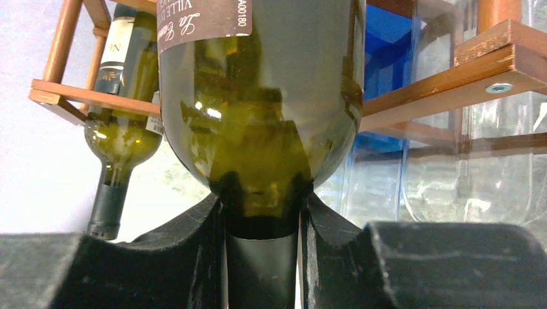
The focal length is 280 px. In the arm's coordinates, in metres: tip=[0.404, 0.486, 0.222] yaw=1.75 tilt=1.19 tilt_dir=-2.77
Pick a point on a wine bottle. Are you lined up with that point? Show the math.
Wine bottle: at (260, 57)
Spot straight below the gripper: (267, 188)
Error right in the image ≈ 0.032 m, after correcting for the viewing angle (in raw pixels, the point is left of the landing spot)
Error up in the image ≈ 0.031 m
Image right, in the arm's axes = (cos(yaw), sin(yaw)) = (cos(1.75), sin(1.75)) = (-0.178, 0.984)
Image up, in the arm's axes = (-sin(yaw), cos(yaw)) = (-0.984, -0.178)
Move = error right × image right + error up × image up = 0.032 × (-0.178, 0.984) + 0.031 × (-0.984, -0.178) = (-0.036, 0.026) m
Goal = tip + move = (0.404, 0.486) + (-0.036, 0.026) = (0.368, 0.512) m
Length of the move = √((-0.036)² + 0.026²) = 0.044 m
Lined up (within 0.02 m)? 0.044 ≥ 0.02, so no
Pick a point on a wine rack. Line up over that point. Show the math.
Wine rack: at (502, 57)
Spot straight below the gripper: (267, 188)
Error right in the image ≈ 0.101 m
Error up in the image ≈ 0.032 m
Image right, in the arm's axes = (cos(yaw), sin(yaw)) = (cos(1.75), sin(1.75)) = (-0.178, 0.984)
Image up, in the arm's axes = (-sin(yaw), cos(yaw)) = (-0.984, -0.178)
Move = error right × image right + error up × image up = 0.101 × (-0.178, 0.984) + 0.032 × (-0.984, -0.178) = (-0.049, 0.094) m
Goal = tip + move = (0.404, 0.486) + (-0.049, 0.094) = (0.355, 0.580) m
Length of the move = √((-0.049)² + 0.094²) = 0.106 m
Lined up before the move (within 0.02 m)? 0.106 ≥ 0.02, so no
